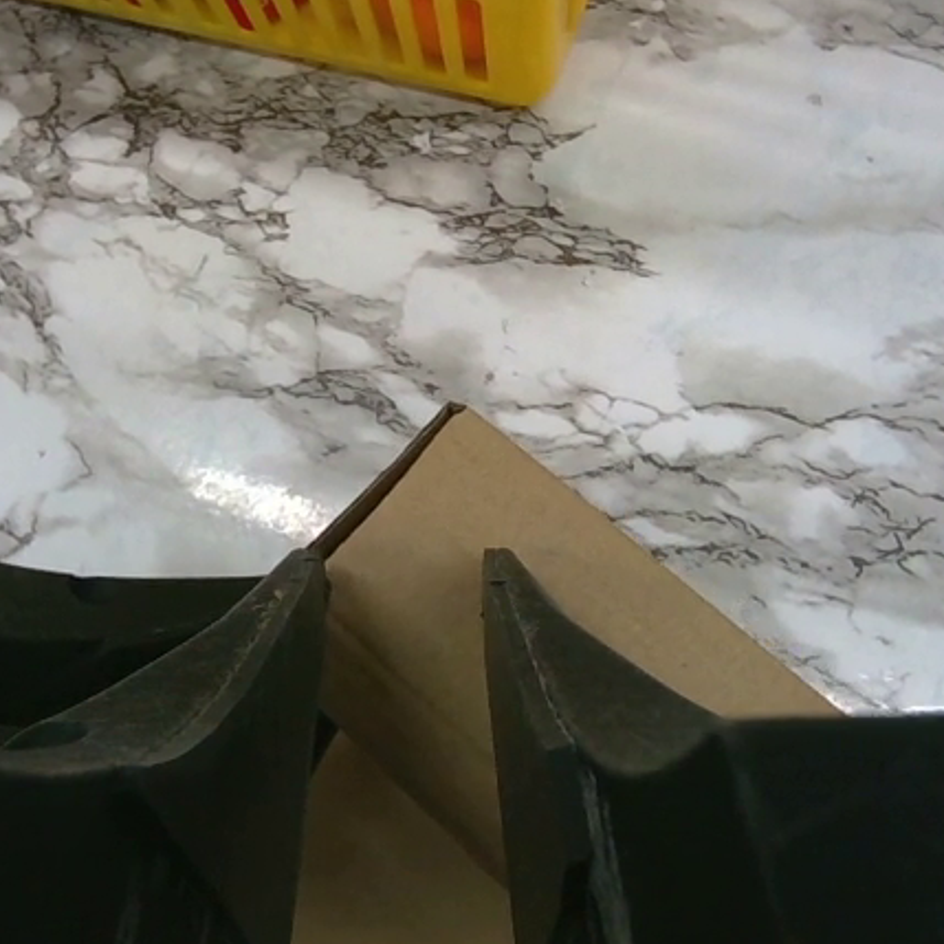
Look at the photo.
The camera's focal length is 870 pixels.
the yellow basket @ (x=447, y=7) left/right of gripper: right
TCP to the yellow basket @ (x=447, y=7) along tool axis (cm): 17.4
